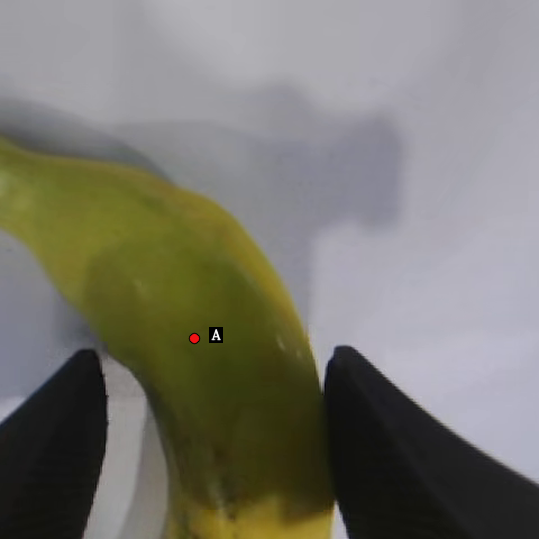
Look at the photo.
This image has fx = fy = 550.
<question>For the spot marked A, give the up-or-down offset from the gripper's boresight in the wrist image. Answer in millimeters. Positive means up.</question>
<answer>21</answer>
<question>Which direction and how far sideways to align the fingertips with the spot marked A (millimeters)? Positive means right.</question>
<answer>-3</answer>
